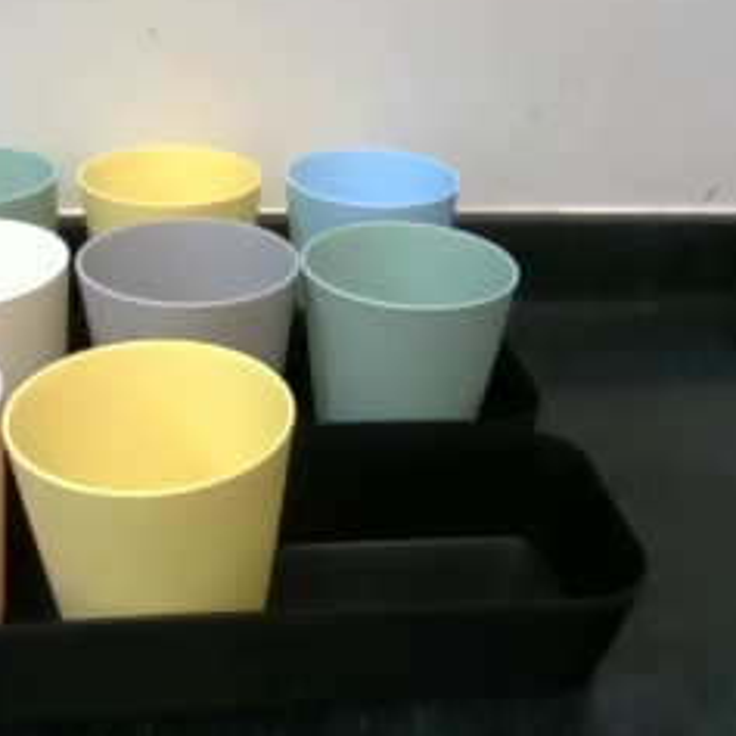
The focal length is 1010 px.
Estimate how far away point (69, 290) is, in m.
0.364
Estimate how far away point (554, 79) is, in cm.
47.2
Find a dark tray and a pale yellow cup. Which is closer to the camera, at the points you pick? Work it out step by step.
Dark tray: at (461, 551), depth: about 34.9 cm
Pale yellow cup: at (150, 420), depth: about 29.5 cm
Comparison: 29.5 < 34.9
Closer to the camera: pale yellow cup
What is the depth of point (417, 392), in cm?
33.8
